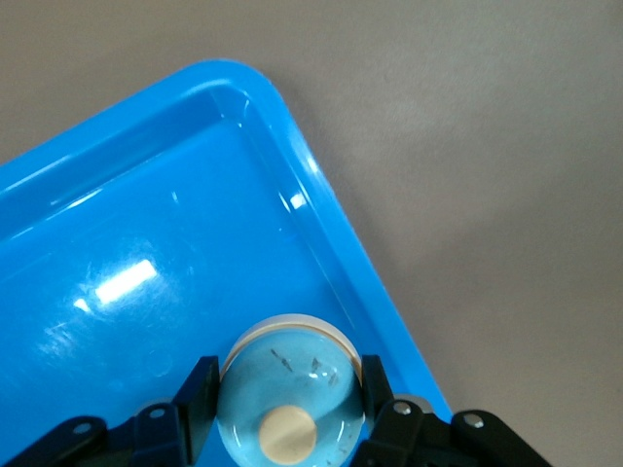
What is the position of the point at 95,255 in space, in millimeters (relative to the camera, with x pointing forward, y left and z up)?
(225, 131, -12)

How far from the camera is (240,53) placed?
0.226 m

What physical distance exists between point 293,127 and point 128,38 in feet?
0.399

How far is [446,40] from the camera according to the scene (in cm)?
22.9

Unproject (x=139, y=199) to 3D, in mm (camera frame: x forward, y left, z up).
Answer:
(224, 104, 21)

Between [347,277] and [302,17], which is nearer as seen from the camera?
[347,277]

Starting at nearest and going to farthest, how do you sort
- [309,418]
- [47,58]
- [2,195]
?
[309,418]
[2,195]
[47,58]

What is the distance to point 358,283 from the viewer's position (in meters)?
0.200

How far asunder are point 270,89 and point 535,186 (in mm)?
171

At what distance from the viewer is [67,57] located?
0.224 meters

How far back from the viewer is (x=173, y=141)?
0.719 ft

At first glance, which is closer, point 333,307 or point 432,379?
point 432,379

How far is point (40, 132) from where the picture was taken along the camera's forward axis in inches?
8.85

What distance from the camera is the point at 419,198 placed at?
0.231 metres

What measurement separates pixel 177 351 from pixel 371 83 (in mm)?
202

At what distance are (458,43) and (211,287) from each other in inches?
8.35

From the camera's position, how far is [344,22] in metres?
0.227
